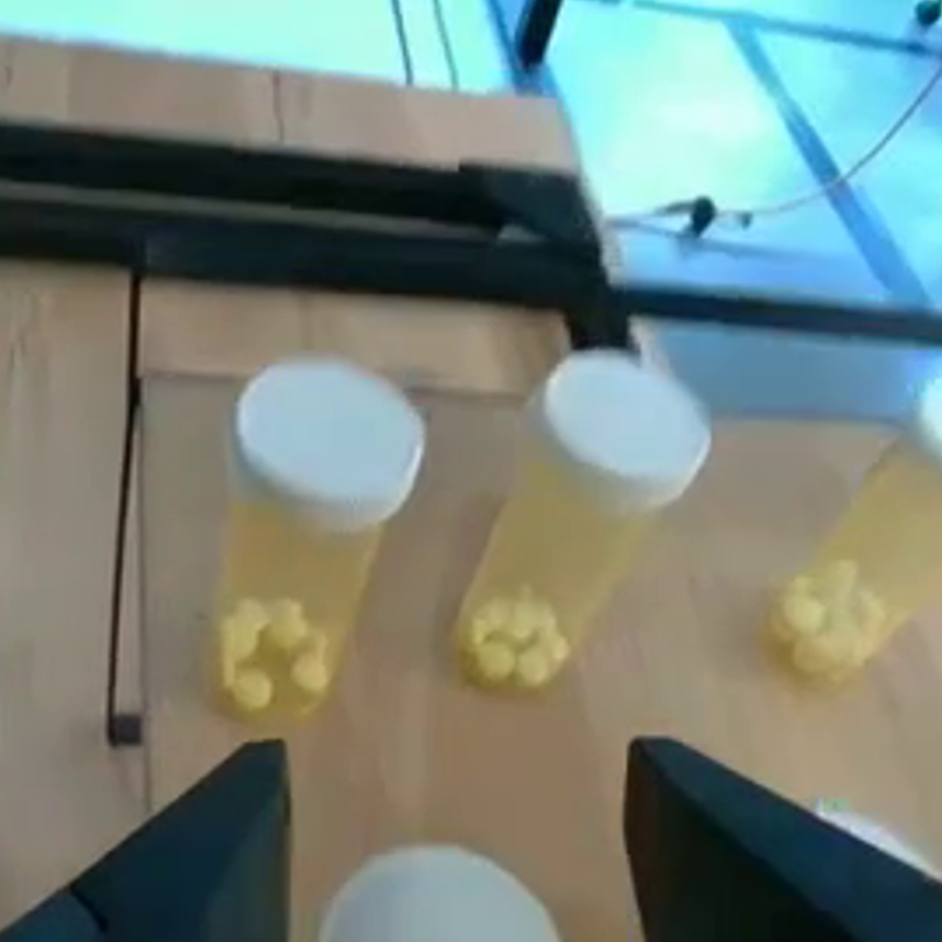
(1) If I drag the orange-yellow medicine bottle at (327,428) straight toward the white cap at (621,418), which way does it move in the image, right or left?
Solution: right
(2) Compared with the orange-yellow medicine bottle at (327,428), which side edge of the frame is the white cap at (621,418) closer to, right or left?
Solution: right
